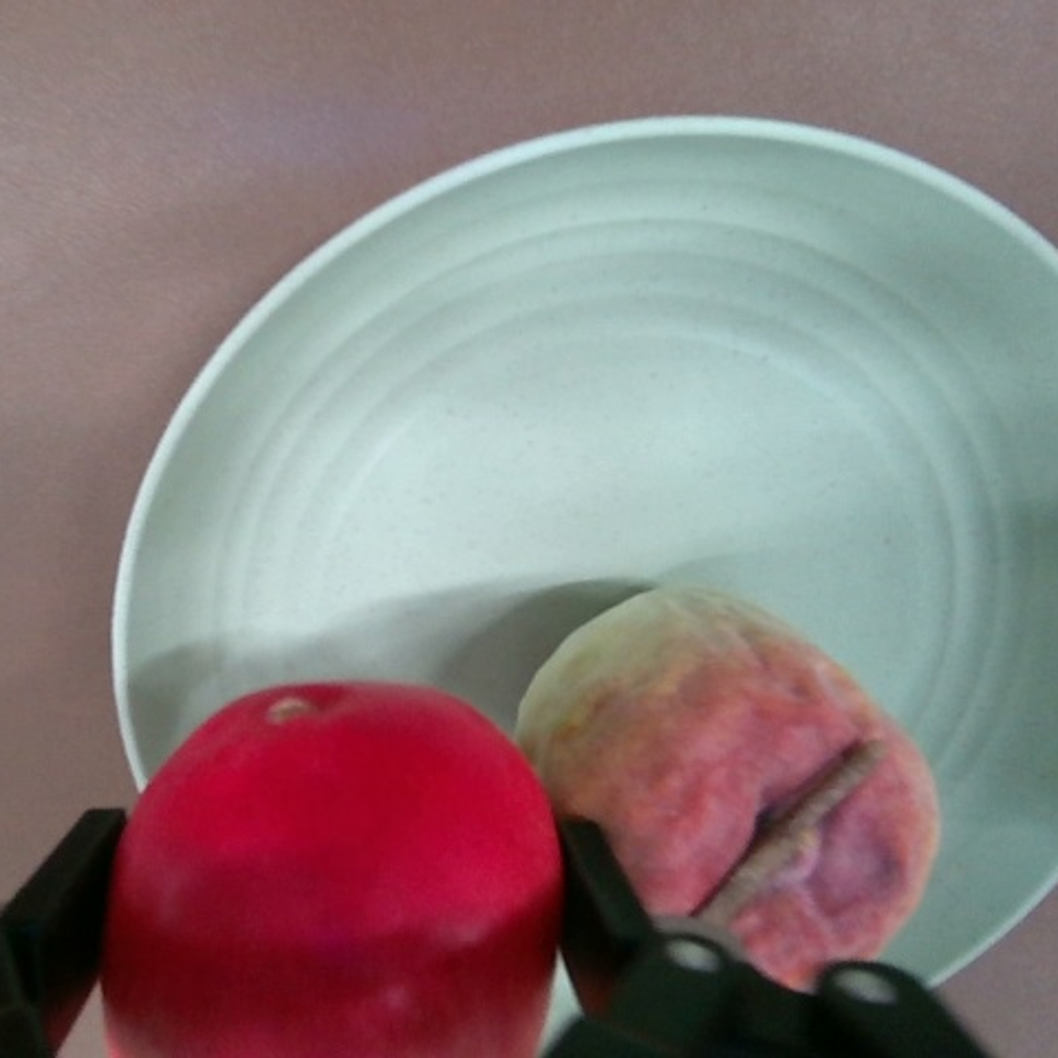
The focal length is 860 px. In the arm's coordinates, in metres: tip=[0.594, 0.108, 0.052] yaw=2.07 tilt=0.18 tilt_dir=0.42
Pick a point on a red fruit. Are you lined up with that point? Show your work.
Red fruit: pixel (340, 869)
Going straight down, the gripper lands at: (364, 711)
Offset right in the picture ≈ 0.002 m
Offset up in the picture ≈ 0.024 m, ignoring height (the point only appears below the landing spot because of the viewpoint)
Picture right, in the arm's axes = (cos(yaw), sin(yaw)) = (cos(2.07), sin(2.07)) = (-0.479, 0.878)
Picture up, in the arm's axes = (-sin(yaw), cos(yaw)) = (-0.878, -0.479)
Move = offset right * picture right + offset up * picture up = 0.002 * (-0.479, 0.878) + 0.024 * (-0.878, -0.479) = (-0.022, -0.010) m
New position = tip + move = (0.594, 0.108) + (-0.022, -0.010) = (0.572, 0.098) m
Length of the move = sqrt((-0.022)^2 + (-0.010)^2) = 0.024 m
Lined up (within 0.02 m)? 0.024 >= 0.02, so no
